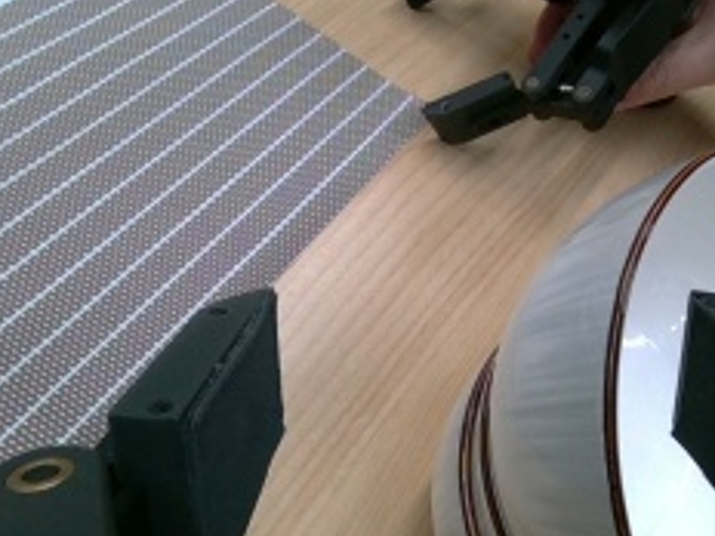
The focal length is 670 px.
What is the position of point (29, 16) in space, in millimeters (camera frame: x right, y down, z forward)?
(-126, -97, 276)

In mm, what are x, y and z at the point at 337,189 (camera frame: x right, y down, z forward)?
(-7, -31, 269)

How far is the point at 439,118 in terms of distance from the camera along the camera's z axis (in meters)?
0.28

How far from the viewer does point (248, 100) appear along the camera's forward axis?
282mm

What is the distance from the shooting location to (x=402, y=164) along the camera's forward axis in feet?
0.93

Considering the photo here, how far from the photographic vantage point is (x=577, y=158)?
1.025 ft

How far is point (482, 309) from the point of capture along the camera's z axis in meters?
0.26

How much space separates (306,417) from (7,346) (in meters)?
0.09

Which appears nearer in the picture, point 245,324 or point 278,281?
point 245,324

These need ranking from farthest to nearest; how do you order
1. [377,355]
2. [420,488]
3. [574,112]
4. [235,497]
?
1. [574,112]
2. [377,355]
3. [420,488]
4. [235,497]

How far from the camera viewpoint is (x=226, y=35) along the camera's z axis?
29.7 cm

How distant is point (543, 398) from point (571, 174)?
217 millimetres

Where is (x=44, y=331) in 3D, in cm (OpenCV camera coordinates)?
(-9.5, 2.0, 21.4)

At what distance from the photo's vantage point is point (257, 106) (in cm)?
28.1

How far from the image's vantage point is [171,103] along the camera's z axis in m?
0.27

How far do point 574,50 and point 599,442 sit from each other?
20.4 cm

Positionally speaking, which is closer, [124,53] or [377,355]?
[377,355]

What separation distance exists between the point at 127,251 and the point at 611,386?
0.593 ft

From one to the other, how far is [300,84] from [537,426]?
0.22 m

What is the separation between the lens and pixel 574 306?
111mm

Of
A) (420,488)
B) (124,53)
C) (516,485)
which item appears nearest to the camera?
(516,485)

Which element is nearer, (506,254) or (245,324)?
(245,324)

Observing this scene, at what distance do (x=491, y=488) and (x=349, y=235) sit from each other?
0.463 feet
